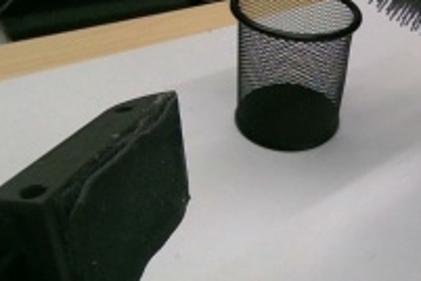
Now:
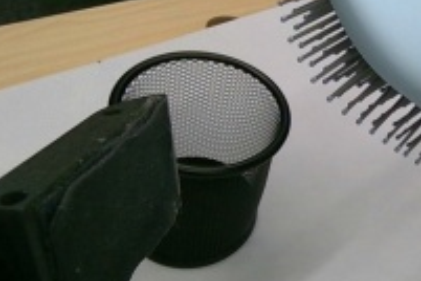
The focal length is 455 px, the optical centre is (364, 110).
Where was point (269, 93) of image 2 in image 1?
[343, 5]
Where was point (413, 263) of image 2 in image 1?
out of view
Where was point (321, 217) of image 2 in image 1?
[393, 125]
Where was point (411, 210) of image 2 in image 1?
out of view
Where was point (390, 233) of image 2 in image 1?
out of view
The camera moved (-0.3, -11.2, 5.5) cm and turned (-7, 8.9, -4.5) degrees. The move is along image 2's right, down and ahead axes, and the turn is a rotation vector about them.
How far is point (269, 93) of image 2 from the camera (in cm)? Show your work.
Same point in image 1: (343, 5)
Lens distortion: small
With the camera's turn undone = (343, 5) rotated by (7, -8.9, 4.5) degrees = (280, -62)
Disparity in y = -62 - 93 = -155 px
Pixels from centre = -62 - 110 = -172 px
Depth = (focal length * move down - pixels from centre * move ahead) / disparity = (455 * (-11.2) - (-172) * 5.5) / (-155) = (-5096 - (-946)) / (-155) = -4150 / (-155) = 26.8 cm
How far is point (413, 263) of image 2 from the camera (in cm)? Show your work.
Same point in image 1: out of view, so can't triangulate
Depth: about 32.5 cm
